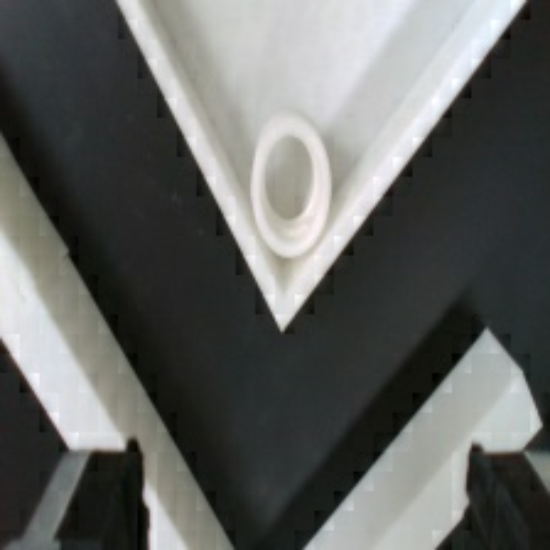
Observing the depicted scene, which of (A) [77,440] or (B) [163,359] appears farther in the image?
(B) [163,359]

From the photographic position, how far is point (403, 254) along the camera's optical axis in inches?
7.53

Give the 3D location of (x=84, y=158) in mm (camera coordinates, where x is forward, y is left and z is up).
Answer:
(178, 89, 29)

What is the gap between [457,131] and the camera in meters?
0.184

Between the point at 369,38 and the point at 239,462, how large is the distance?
0.443ft

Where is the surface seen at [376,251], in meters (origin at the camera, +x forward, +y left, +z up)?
(0.190, -0.048, 0.005)

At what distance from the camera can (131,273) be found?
18.8cm

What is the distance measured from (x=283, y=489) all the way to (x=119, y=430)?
0.087 meters

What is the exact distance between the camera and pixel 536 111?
0.611 ft

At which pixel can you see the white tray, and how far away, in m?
[178,87], 0.146 m

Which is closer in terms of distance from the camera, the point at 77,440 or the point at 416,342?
the point at 77,440

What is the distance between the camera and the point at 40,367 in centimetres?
16.8

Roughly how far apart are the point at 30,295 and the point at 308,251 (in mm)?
117

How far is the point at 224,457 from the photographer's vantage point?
0.206 meters

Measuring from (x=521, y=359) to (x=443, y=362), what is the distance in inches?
1.68

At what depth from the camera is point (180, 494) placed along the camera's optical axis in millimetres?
194

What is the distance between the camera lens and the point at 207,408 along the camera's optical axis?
0.201m
